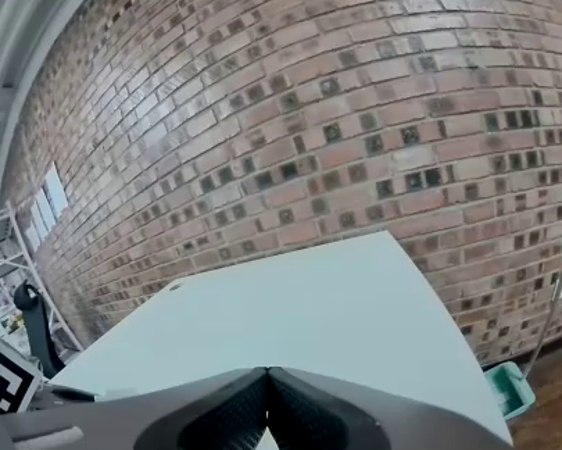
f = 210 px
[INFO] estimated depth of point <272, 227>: 64.6 centimeters.
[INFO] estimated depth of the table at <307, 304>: 32.5 centimeters.
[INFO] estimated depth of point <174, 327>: 38.7 centimeters.
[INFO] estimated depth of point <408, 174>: 52.0 centimeters.
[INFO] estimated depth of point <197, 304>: 46.5 centimeters.
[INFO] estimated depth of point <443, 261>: 53.9 centimeters.
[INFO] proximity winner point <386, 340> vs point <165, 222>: Point <386, 340>.
